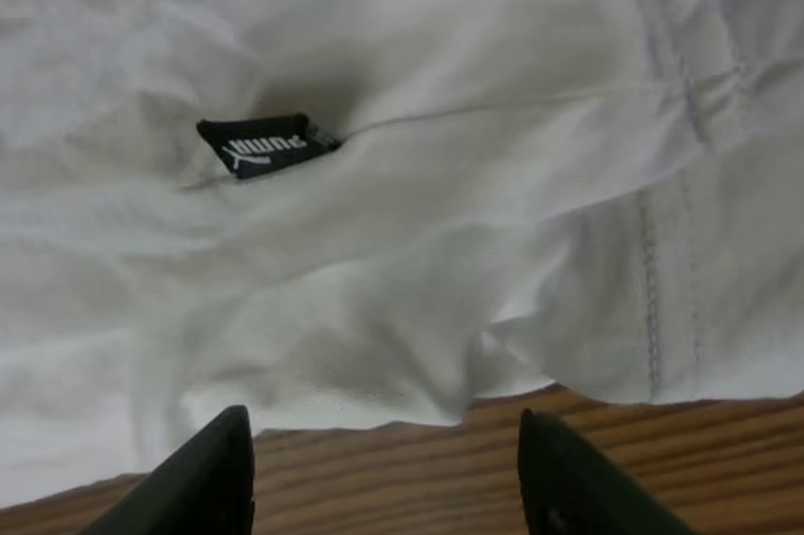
the black label estimated length ... 2.2 centimeters
Euclidean the white cloth at [576, 66]–the black label at [264, 145] ... 5.3 centimeters
